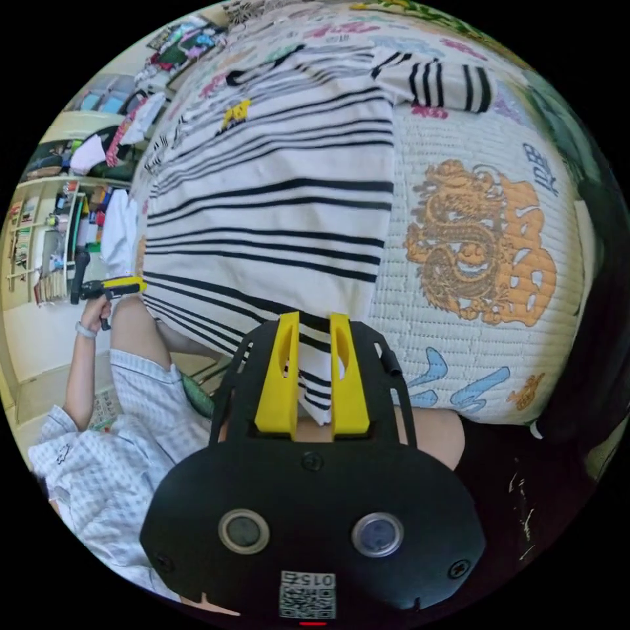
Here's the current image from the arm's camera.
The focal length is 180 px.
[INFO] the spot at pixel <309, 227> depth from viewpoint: 16.8 centimetres
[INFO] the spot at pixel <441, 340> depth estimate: 14.0 centimetres
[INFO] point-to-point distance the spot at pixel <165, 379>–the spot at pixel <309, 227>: 40.6 centimetres
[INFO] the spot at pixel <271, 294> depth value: 20.1 centimetres
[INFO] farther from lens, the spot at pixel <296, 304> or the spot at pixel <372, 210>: The spot at pixel <296, 304>
